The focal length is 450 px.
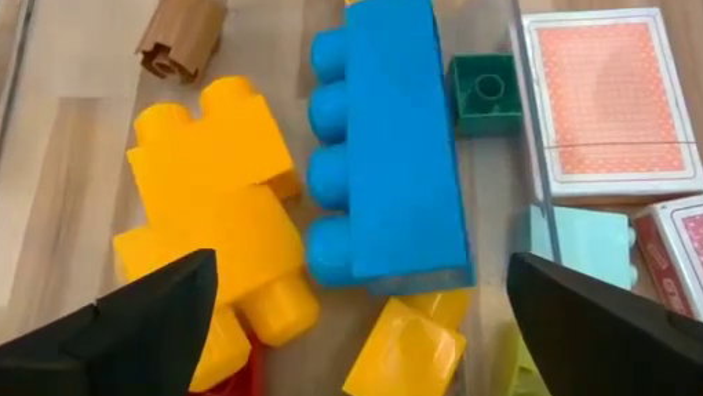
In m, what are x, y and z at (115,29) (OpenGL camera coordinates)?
(-0.135, 0.096, -0.244)

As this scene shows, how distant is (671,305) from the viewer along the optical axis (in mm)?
194

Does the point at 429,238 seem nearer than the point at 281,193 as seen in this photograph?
Yes

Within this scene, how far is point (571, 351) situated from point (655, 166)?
14.8cm

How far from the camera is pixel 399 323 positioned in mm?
165

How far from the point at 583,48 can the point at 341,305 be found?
164mm

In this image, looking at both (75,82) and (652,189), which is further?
(75,82)

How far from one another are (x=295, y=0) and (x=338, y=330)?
0.178 meters

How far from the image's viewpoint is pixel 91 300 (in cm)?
20.2

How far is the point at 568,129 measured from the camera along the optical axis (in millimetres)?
203

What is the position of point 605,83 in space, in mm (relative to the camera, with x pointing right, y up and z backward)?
(115, 52, -210)

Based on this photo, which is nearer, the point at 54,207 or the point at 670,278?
the point at 670,278

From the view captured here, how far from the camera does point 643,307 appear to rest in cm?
7.9

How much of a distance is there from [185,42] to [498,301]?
7.39 inches

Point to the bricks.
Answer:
[392,149]

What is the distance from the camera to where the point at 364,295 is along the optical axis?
0.659 ft

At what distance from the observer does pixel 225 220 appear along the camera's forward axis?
0.170 m

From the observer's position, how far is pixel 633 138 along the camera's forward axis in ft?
0.661
